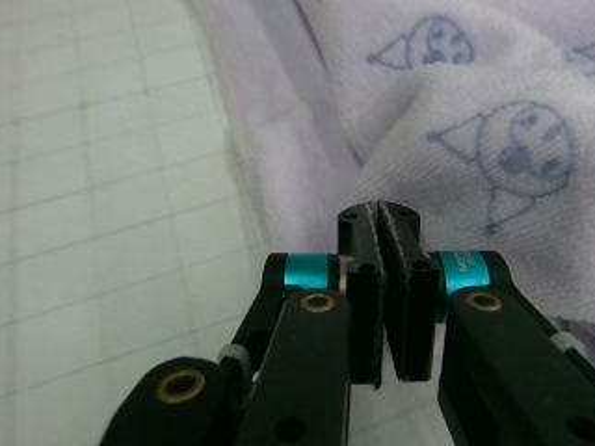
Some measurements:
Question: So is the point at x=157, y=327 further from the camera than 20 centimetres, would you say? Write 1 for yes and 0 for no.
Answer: 0

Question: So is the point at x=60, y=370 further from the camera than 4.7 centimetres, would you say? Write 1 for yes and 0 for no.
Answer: 1

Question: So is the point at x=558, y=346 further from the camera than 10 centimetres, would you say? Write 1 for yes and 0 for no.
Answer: 0

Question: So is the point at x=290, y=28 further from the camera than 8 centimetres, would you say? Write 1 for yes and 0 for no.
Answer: 1

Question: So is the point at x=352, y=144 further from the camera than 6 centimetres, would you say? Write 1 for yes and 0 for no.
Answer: 1

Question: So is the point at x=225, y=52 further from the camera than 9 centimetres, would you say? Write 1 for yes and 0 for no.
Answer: 1

